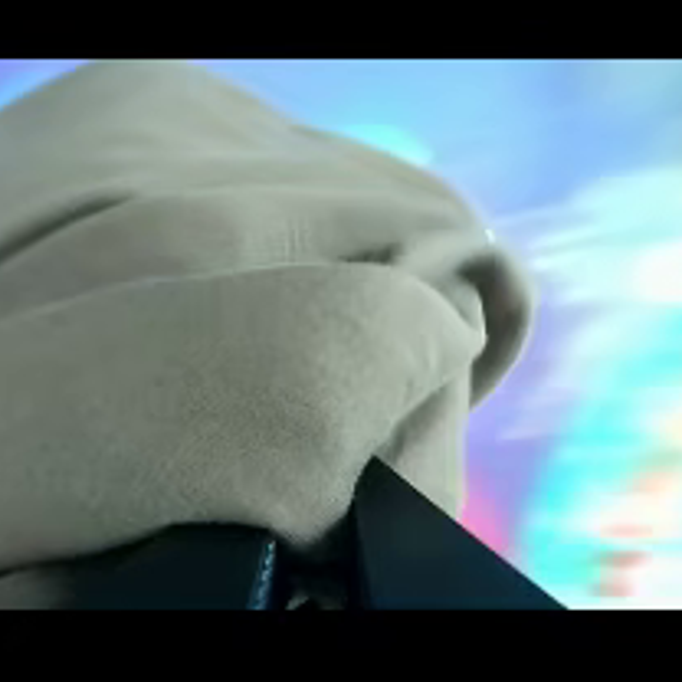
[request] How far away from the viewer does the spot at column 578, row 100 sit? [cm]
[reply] About 48 centimeters.
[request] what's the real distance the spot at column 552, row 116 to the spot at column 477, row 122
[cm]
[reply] About 5 centimeters.
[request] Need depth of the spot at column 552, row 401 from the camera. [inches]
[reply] About 19 inches.
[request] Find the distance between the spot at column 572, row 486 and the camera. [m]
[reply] About 0.48 meters.
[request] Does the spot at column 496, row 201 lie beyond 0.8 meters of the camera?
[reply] Nope.
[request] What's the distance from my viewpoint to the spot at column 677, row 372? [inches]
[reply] About 20 inches.
